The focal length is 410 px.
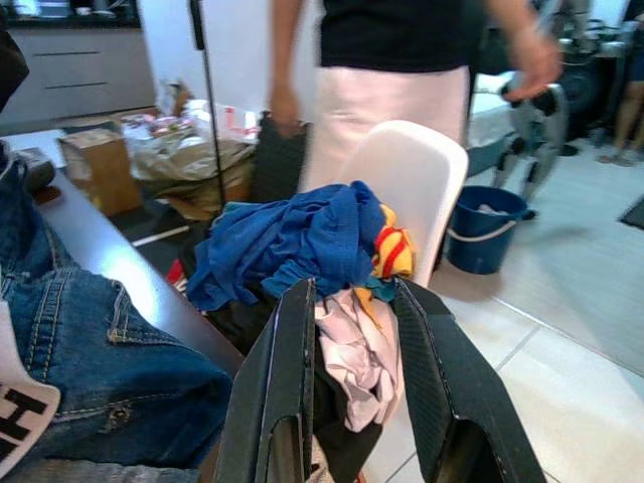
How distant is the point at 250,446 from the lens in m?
0.063

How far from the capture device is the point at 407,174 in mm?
575

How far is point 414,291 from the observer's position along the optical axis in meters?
0.100

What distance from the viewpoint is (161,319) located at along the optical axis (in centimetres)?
32.8

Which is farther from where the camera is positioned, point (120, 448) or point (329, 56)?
point (329, 56)

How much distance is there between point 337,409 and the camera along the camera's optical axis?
43.7cm

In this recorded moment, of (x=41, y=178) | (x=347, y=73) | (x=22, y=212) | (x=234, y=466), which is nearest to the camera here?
(x=234, y=466)

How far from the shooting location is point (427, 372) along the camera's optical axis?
0.079 metres

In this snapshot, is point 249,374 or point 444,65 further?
point 444,65

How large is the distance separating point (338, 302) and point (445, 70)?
65.4 centimetres

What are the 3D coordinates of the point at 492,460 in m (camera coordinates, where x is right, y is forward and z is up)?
(0.026, 0.061, -0.034)

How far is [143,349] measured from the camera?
0.226 metres

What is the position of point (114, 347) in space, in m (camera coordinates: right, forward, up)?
(-0.111, 0.219, -0.060)

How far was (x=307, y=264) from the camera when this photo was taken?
1.570ft

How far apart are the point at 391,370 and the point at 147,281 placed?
0.940 feet

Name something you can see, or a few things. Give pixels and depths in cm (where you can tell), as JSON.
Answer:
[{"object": "blue garment", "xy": [292, 236], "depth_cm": 50.5}, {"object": "dark table", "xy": [111, 258], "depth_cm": 40.7}, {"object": "blue bucket", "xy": [484, 226]}]

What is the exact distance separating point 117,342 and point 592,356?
1.414 m

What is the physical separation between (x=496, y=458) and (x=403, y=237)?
1.491 ft
